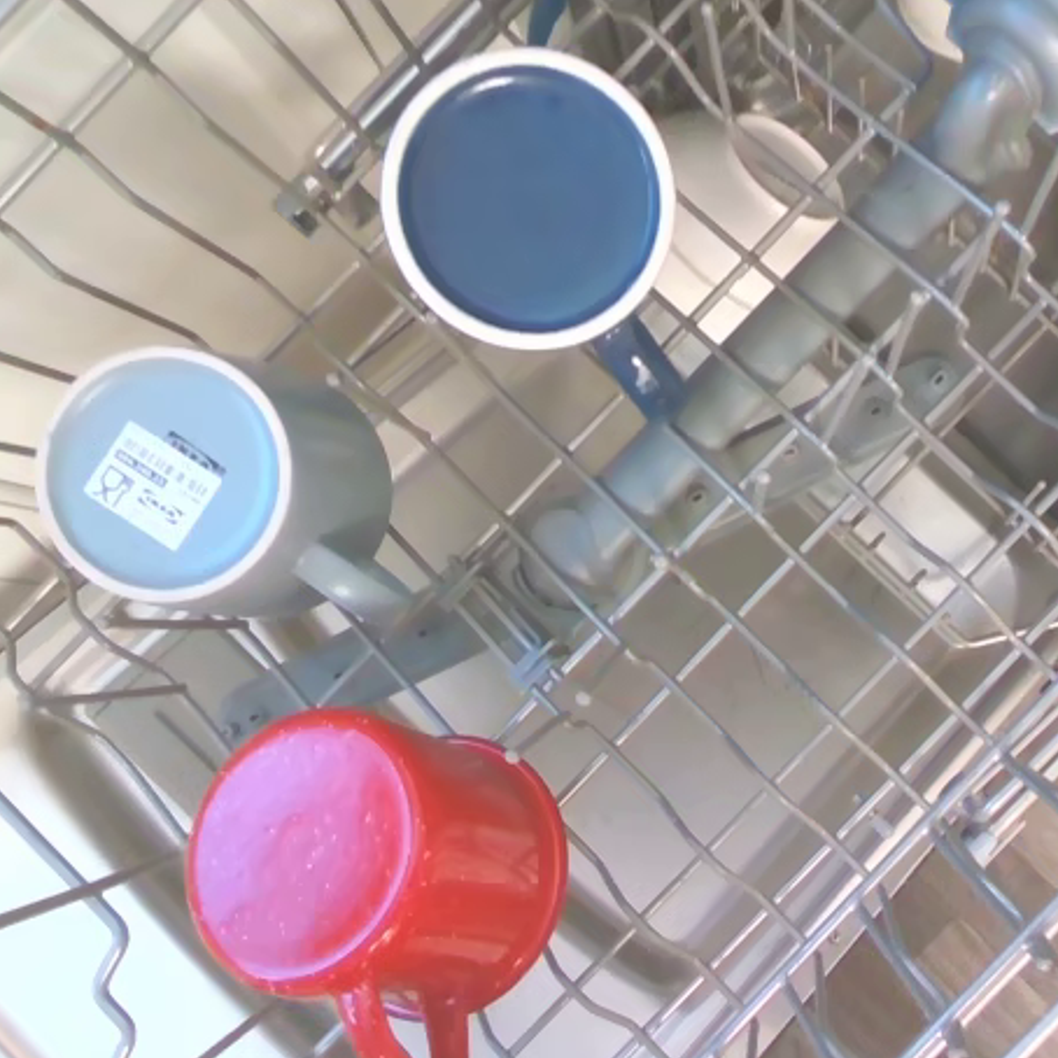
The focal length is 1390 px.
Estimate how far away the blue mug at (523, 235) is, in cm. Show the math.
Physical size ≈ 8.0 cm
Edge pixels: (389, 242), (669, 229)
Size in pixels = √((669 - 389)² + (242 - 229)²) = 280 px
Distance = focal length · physical size / size in pixels = 1390 · 8.0 / 280 = 39.7 cm
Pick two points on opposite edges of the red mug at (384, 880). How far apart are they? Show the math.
Physical size ≈ 11.2 cm
Edge pixels: (220, 773), (527, 973)
Size in pixels = √((527 - 220)² + (973 - 773)²) = 366 px
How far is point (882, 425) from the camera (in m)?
0.522
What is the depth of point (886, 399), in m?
0.518
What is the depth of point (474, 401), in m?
0.812
